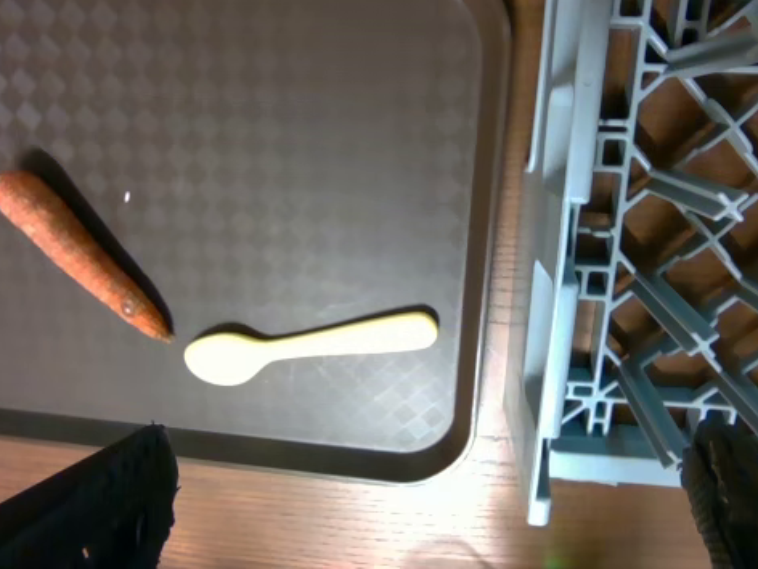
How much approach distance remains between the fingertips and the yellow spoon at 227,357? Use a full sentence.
Ignoring sideways offset, the yellow spoon at 227,357 is ahead of the fingertips along the gripper's pointing direction by 0.198 m.
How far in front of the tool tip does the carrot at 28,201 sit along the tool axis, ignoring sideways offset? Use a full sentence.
The fingertips would draw even with the carrot at 28,201 after a forward move of 0.201 m.
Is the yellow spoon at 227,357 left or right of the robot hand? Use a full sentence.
Relative to the end effector, the yellow spoon at 227,357 falls on the left.
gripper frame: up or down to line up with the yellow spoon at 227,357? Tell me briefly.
Go down.
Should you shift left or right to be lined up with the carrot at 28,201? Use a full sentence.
To center on the carrot at 28,201, the arm must translate left.
